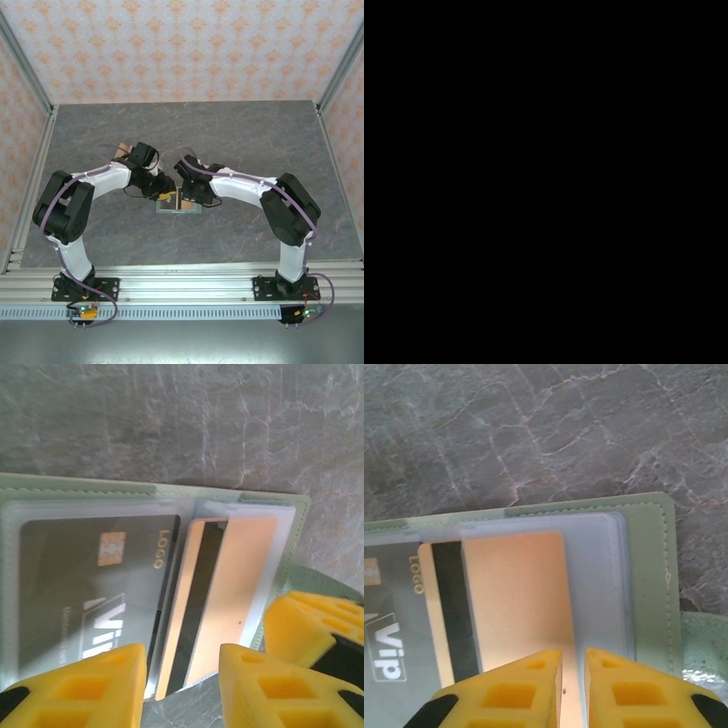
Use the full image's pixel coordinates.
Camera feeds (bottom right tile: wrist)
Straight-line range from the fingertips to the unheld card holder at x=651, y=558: 41 mm.
